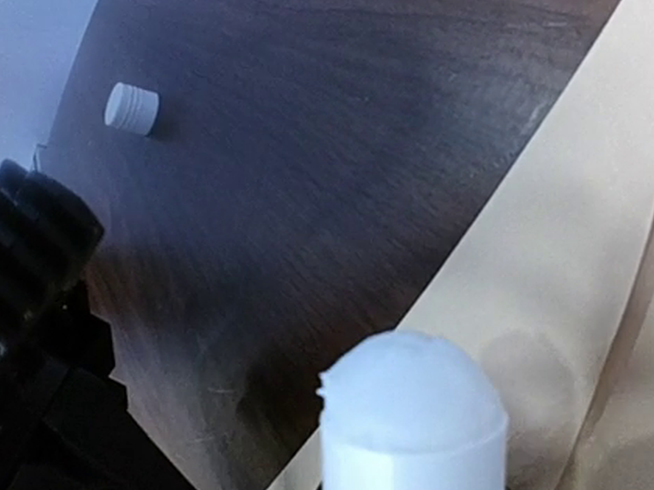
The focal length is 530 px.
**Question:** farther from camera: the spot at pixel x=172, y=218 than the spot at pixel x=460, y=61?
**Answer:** Yep.

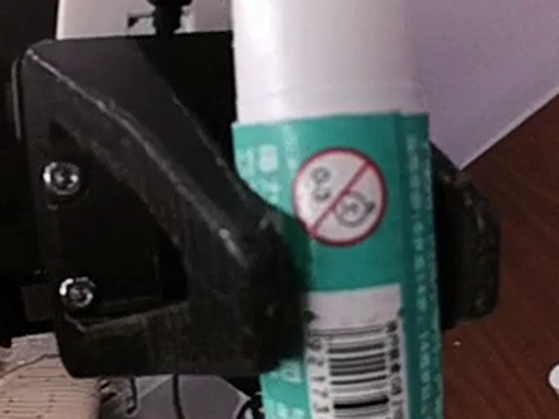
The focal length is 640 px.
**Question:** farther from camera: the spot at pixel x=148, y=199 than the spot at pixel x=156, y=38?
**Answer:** Nope.

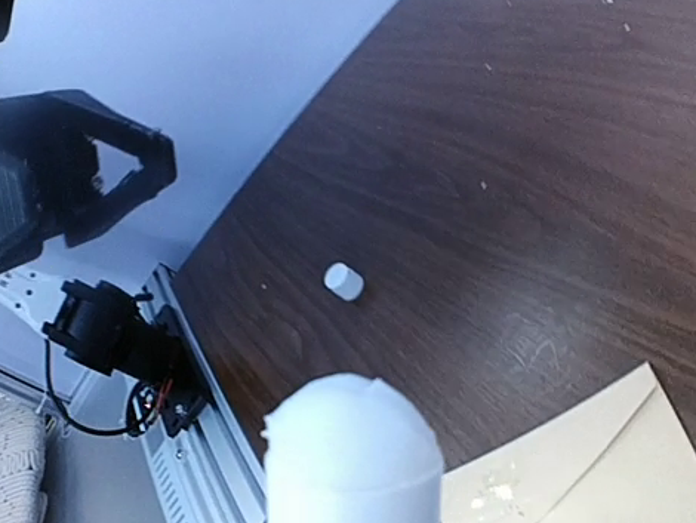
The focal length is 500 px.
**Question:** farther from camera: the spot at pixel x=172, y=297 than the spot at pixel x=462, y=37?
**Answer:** Yep.

